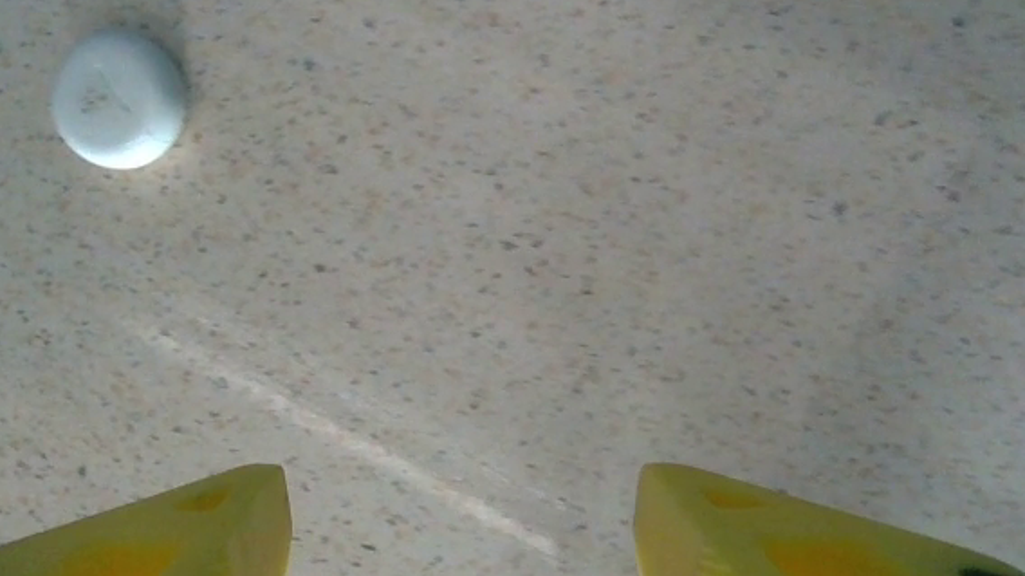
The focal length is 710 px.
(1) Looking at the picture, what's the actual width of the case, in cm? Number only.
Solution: 4.7
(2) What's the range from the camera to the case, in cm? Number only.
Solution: 24.8
